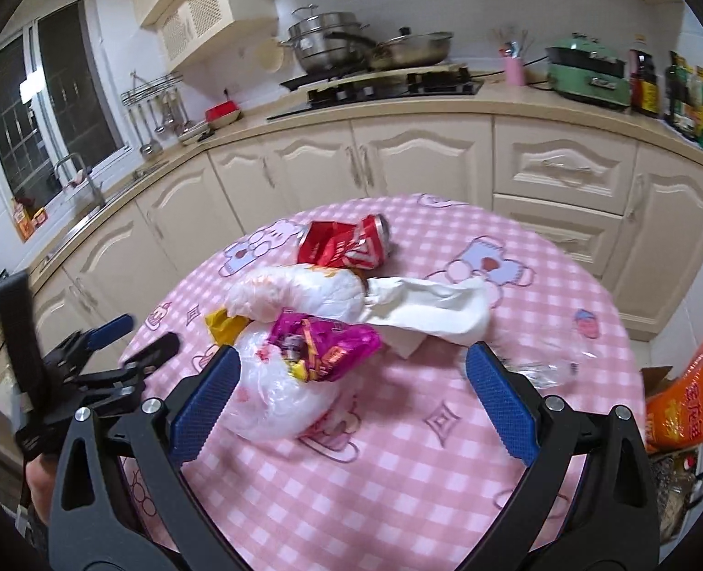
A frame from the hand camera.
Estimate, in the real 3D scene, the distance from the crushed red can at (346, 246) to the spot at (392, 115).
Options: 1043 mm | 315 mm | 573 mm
573 mm
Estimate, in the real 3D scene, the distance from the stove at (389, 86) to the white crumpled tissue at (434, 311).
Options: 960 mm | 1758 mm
960 mm
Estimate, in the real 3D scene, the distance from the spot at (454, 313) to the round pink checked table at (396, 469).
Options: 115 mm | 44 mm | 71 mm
115 mm
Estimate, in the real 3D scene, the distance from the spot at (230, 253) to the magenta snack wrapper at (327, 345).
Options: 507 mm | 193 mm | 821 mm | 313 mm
313 mm
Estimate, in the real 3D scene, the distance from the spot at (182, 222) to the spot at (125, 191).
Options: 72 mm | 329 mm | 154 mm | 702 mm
329 mm
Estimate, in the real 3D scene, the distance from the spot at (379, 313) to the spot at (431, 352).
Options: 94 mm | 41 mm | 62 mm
62 mm
